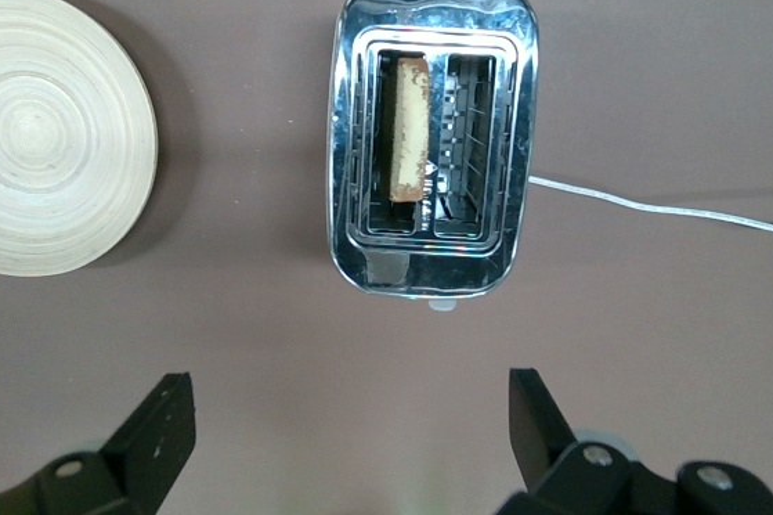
- Need the left-right offset of the toast wrt the fingertips.
- 2.7 cm to the right
- what's the forward distance to the toast from the fingertips along the approach axis
- approximately 20.7 cm
